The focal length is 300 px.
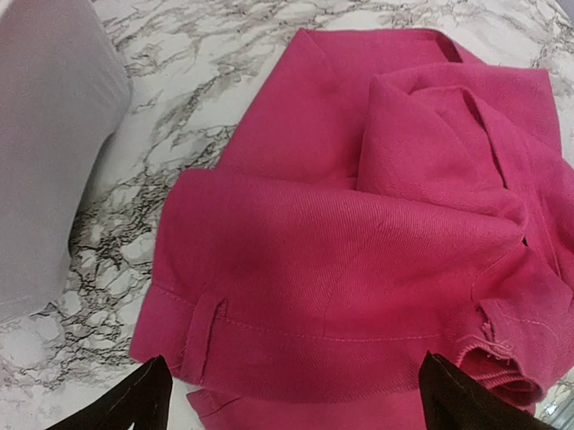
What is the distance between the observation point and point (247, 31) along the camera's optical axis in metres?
0.249

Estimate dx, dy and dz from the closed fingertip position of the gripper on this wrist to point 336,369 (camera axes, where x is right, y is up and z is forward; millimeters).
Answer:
(20, -18, 40)

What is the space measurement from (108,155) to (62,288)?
0.125 metres

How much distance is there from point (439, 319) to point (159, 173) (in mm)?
227

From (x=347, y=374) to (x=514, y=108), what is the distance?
0.241 meters

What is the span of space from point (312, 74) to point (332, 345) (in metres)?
0.204

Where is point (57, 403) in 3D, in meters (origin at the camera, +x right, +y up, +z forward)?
(-0.229, -0.178, 0.195)

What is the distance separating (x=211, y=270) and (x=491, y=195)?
0.582 feet

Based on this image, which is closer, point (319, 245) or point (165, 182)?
point (319, 245)

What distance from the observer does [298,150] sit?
21.9 centimetres

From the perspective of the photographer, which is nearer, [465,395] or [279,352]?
[465,395]

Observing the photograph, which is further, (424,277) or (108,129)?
(108,129)

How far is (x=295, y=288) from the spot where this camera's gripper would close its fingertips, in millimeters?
61

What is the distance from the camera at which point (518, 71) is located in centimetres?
18.4

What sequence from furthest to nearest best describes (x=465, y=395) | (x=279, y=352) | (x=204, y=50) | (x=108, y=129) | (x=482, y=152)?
(x=204, y=50) → (x=108, y=129) → (x=482, y=152) → (x=279, y=352) → (x=465, y=395)

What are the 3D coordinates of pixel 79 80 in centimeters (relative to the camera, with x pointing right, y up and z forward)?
(-14.1, 9.3, 15.1)

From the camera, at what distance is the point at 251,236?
14.9 centimetres

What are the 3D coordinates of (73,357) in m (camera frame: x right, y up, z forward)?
(-0.197, -0.123, 0.203)

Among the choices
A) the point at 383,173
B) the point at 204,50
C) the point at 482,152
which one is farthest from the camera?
the point at 204,50

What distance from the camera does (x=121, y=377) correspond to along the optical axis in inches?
8.01

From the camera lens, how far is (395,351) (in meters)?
0.140

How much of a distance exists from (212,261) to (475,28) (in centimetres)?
37.7

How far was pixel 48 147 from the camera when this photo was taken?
0.145 metres

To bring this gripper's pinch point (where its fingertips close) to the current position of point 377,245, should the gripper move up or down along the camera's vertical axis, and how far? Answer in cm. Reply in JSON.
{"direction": "up", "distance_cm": 4.1}

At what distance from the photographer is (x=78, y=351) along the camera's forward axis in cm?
20.5

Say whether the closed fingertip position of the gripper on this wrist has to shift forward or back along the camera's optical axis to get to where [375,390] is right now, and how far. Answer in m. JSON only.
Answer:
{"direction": "forward", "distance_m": 0.032}

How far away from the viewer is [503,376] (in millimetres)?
102
